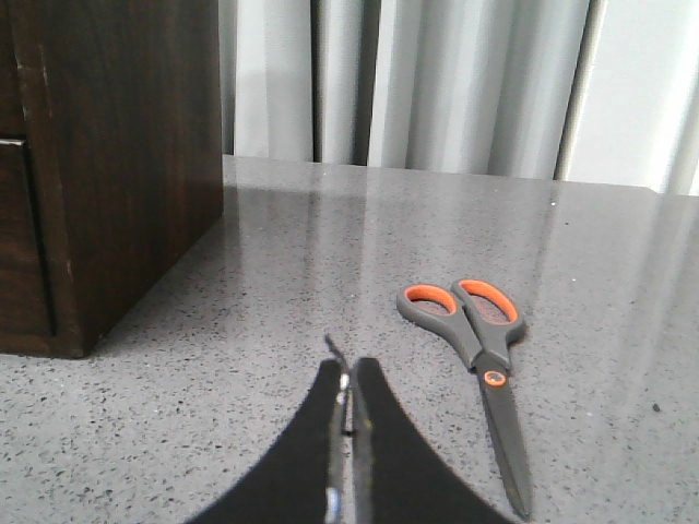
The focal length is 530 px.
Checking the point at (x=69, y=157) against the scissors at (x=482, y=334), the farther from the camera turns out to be the scissors at (x=482, y=334).
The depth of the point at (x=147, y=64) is 31.8 cm.
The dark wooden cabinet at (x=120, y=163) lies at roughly 29.6 cm from the camera.
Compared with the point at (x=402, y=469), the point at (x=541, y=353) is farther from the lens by 24.5 cm.
